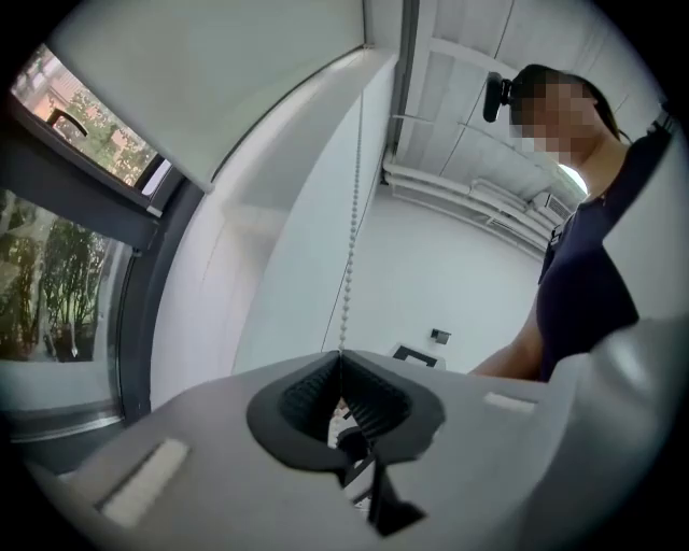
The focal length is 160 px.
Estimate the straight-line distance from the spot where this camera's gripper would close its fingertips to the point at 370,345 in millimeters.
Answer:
1695

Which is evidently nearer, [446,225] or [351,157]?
[351,157]

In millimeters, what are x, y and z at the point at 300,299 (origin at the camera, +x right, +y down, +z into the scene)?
(-95, 64, 378)

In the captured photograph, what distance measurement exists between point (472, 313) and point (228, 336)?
2250 millimetres

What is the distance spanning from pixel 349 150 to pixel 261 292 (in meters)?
0.409

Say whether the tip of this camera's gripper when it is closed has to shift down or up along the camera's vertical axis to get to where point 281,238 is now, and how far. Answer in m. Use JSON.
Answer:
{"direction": "up", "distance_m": 0.103}

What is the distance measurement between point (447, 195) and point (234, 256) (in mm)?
2089

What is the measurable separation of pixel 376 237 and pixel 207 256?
178.1 centimetres

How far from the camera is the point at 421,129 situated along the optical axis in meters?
1.221

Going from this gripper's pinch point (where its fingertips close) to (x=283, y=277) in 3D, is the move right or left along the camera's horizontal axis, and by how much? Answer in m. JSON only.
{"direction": "left", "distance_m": 0.104}

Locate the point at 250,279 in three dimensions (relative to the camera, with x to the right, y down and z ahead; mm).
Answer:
(-124, 8, 207)

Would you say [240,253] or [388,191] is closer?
[240,253]

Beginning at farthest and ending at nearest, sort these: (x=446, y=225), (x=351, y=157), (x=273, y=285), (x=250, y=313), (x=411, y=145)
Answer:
1. (x=446, y=225)
2. (x=411, y=145)
3. (x=351, y=157)
4. (x=273, y=285)
5. (x=250, y=313)

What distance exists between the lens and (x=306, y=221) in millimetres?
278

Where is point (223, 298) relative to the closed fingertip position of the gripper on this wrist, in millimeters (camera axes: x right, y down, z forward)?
(-180, -16, 97)

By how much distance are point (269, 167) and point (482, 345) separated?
8.125 ft

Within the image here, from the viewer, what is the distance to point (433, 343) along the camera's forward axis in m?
1.574

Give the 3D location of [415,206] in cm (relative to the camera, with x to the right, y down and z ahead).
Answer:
(95.3, -86.5, 190.1)

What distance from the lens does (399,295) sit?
5.592 feet

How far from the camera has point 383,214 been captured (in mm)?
1897

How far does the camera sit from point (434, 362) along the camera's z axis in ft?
0.488

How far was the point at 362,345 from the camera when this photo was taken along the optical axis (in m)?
1.620

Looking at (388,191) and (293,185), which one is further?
(388,191)

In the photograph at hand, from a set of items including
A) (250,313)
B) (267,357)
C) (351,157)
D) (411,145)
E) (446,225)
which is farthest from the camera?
(446,225)

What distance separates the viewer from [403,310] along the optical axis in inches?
65.81

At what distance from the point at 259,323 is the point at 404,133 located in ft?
6.037

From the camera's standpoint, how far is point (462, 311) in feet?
5.300
